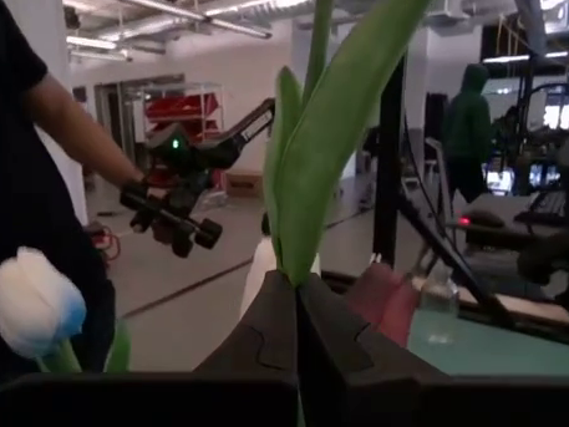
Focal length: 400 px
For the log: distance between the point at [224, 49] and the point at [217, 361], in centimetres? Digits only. 580.5
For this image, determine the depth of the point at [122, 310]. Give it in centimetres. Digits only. 256.5
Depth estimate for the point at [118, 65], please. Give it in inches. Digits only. 212.9
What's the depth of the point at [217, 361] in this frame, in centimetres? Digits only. 6.0
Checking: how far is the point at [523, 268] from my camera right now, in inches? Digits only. 16.1
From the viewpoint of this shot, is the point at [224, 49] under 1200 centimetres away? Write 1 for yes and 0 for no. 1
